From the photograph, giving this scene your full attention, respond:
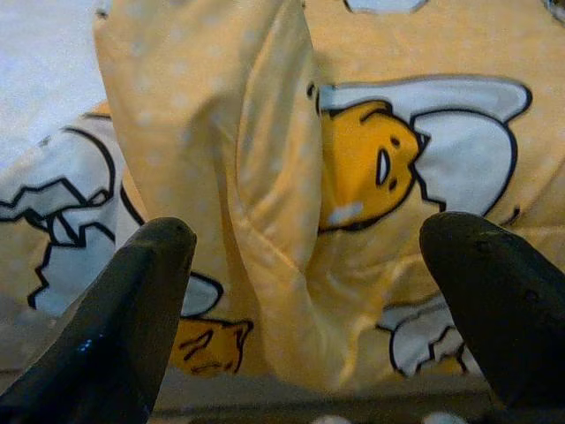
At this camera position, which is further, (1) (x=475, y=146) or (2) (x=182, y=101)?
(1) (x=475, y=146)

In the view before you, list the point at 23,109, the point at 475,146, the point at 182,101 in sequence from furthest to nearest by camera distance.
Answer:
the point at 23,109 → the point at 475,146 → the point at 182,101

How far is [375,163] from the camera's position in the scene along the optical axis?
0.305 m

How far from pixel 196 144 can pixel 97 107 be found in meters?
0.155

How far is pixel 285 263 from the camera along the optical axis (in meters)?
0.285

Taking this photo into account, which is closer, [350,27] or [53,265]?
[53,265]

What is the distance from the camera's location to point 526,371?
0.067m

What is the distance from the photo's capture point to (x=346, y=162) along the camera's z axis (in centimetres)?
30.8

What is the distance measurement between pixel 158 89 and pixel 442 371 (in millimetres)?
433

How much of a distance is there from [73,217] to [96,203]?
0.075 ft

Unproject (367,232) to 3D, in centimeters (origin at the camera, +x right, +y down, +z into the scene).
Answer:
(7.5, 2.1, 31.5)

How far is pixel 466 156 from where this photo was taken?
0.305m

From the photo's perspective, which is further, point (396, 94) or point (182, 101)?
point (396, 94)

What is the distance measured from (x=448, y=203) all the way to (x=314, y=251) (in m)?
0.122

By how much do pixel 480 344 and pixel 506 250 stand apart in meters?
0.023

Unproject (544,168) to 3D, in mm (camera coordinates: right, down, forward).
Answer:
(222, -35, 304)

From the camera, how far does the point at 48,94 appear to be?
1.281 ft

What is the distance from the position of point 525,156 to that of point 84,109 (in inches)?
16.13

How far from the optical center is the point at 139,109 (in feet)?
0.820

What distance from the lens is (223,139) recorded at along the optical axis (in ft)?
0.854

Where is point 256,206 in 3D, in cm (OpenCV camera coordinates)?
(-2.0, -0.2, 28.0)

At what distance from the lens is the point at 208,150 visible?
26.0cm

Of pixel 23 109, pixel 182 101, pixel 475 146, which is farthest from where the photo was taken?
pixel 23 109
